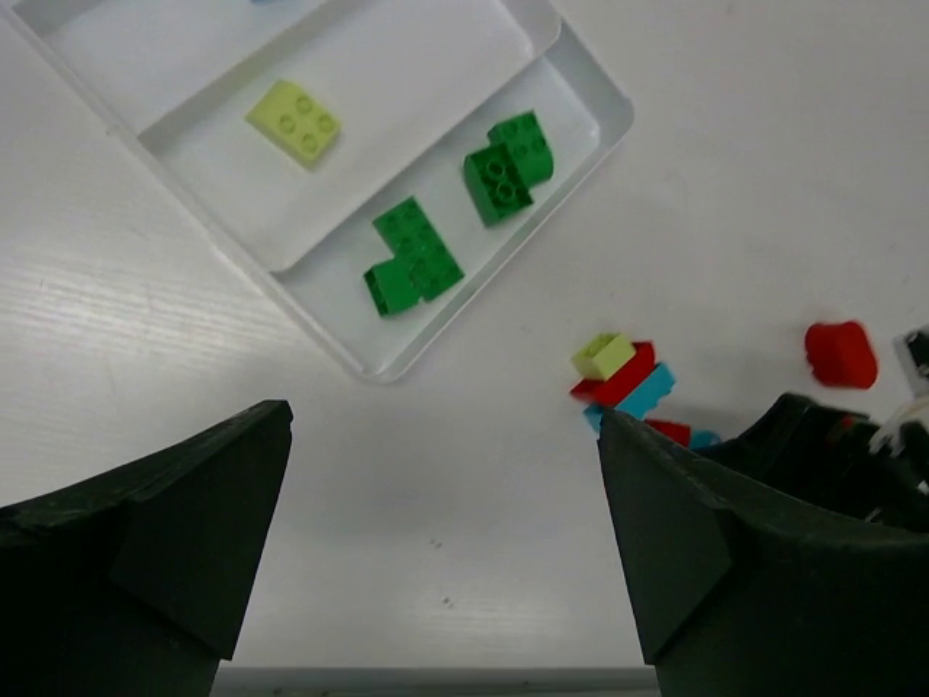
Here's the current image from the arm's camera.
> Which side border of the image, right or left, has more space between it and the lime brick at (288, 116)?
right
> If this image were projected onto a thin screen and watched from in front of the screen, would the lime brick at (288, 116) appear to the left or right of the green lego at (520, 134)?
left
